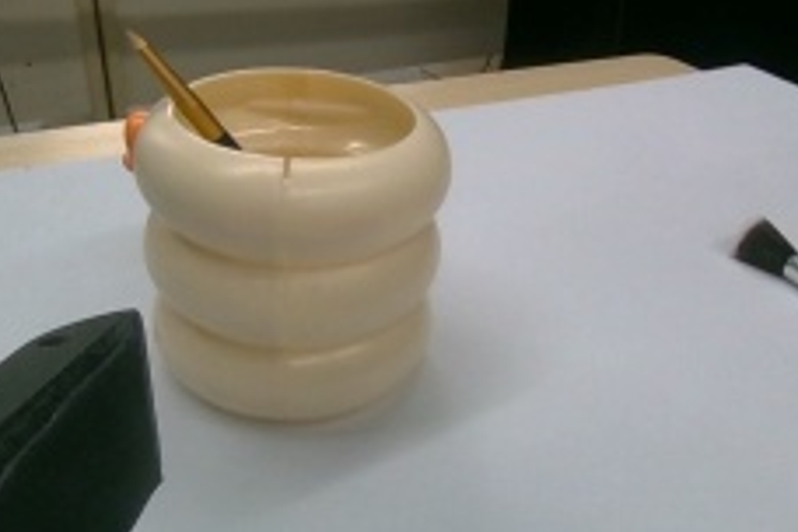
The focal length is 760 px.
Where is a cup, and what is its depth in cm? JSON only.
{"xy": [292, 232], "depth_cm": 21.7}
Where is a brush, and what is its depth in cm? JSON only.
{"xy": [187, 103], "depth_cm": 23.8}
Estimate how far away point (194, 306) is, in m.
0.240
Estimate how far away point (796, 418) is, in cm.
29.8
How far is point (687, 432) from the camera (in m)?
0.285
